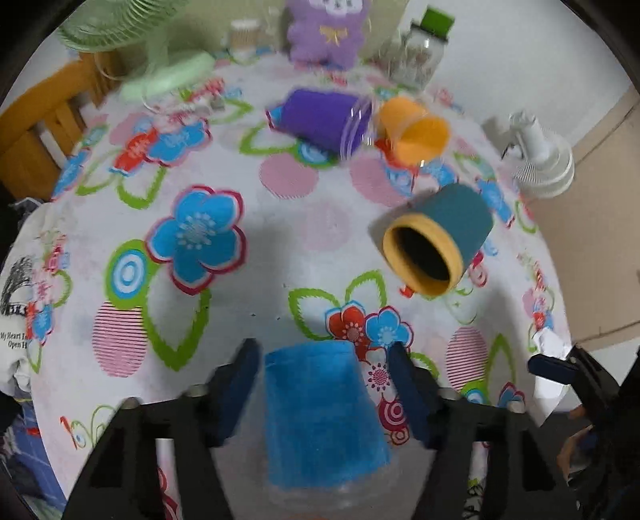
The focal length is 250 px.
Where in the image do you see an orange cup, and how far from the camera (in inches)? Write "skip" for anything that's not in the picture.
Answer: (x=415, y=133), 9.3 inches
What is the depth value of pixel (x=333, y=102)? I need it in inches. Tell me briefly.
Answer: Maybe 6.7 inches.
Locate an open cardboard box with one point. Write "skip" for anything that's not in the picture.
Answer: skip
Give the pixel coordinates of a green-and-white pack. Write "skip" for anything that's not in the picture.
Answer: skip
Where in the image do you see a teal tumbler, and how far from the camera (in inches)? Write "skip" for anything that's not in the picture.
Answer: (x=440, y=235), 5.8 inches
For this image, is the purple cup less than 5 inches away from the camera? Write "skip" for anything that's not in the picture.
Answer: no
